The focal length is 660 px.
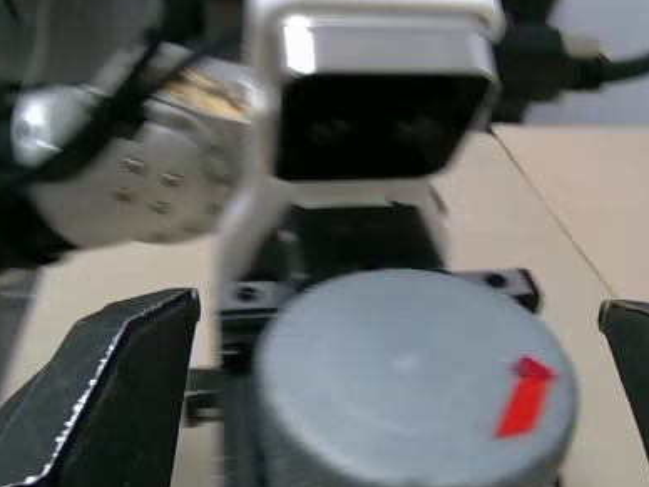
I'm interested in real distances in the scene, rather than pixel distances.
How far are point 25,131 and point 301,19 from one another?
0.468ft

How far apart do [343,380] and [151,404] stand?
0.093ft

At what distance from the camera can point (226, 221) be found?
18.3 centimetres

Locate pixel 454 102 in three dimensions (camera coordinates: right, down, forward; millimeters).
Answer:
(25, -27, 128)

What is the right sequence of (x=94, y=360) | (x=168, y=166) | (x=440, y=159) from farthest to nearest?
(x=168, y=166) → (x=440, y=159) → (x=94, y=360)

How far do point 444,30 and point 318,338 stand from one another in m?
0.06

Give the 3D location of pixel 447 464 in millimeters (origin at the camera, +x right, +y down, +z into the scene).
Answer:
(16, 29, 86)

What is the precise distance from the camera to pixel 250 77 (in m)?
0.13

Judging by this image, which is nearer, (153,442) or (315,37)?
(153,442)

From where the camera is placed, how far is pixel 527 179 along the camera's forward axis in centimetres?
62.2

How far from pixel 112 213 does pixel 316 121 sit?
0.413ft

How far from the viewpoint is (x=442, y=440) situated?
0.09m

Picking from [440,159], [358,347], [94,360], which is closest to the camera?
[94,360]

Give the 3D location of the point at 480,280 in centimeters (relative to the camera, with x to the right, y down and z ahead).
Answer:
(3.4, 0.8, 14.5)

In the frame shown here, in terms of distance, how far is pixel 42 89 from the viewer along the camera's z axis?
233mm

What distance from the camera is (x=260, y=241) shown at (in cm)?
17.1

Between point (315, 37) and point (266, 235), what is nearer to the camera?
point (315, 37)

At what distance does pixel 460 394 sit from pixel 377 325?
0.060 ft

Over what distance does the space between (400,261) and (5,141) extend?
0.506 ft

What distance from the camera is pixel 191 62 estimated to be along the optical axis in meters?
0.16

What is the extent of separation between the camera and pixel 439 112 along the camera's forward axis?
0.13 metres

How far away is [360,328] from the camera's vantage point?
10.5 cm
